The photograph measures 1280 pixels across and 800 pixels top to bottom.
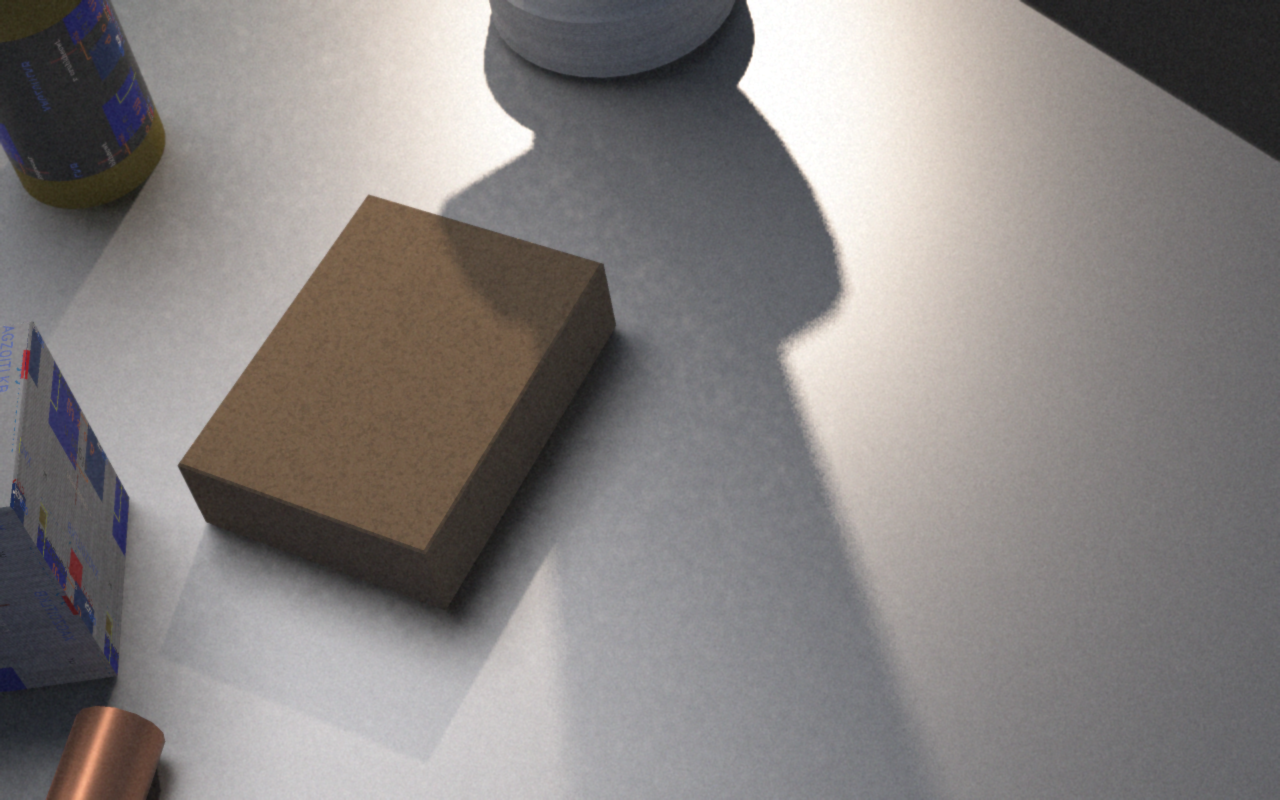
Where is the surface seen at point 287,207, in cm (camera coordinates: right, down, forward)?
(-12.6, -6.9, 77.9)

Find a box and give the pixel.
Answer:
(402, 398)

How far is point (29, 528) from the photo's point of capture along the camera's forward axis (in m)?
0.60

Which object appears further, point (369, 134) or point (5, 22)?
point (369, 134)

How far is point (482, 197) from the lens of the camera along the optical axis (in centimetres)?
77.0

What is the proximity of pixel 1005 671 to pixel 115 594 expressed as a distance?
27.4cm

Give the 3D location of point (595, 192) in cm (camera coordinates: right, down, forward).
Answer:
(-1.6, -7.3, 76.5)

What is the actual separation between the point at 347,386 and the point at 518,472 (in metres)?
0.06

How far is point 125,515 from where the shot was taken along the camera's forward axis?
701 millimetres

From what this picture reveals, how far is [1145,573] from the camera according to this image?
2.121 feet

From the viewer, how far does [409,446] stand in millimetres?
666

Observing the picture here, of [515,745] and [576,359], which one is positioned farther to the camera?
[576,359]

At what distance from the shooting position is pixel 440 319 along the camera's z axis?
2.279 feet

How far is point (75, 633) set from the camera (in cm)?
64.6

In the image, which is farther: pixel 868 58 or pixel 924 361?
pixel 868 58

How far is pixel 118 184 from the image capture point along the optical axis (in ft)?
2.58

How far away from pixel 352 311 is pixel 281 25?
18.4 centimetres

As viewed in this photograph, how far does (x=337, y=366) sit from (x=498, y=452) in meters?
0.06
